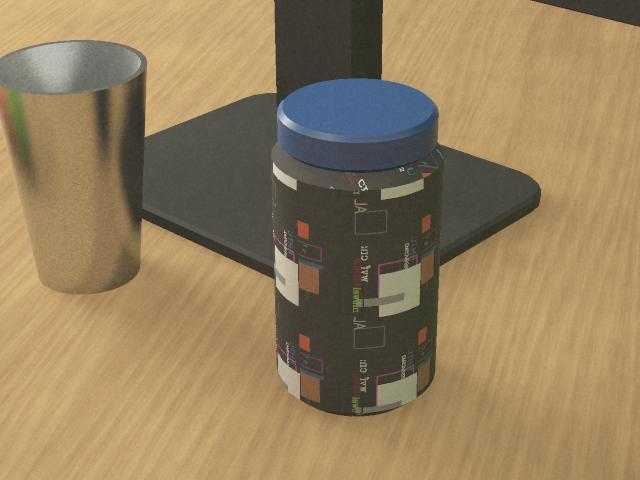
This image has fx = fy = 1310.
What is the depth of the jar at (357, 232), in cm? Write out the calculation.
True size ≈ 13.7 cm
Edge pixels: (357, 78), (357, 415)
Size in pixels = 415 − 78 = 337 px
Depth = focal length × true size ÷ size in pixels = 1310 × 13.7 ÷ 337 = 53.3 cm
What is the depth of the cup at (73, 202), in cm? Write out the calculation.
True size ≈ 12.2 cm
Edge pixels: (73, 40), (73, 293)
Size in pixels = 293 − 40 = 253 px
Depth = focal length × true size ÷ size in pixels = 1310 × 12.2 ÷ 253 = 63.2 cm
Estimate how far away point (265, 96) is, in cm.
83.4
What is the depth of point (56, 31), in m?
0.978
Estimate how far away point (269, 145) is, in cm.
76.6
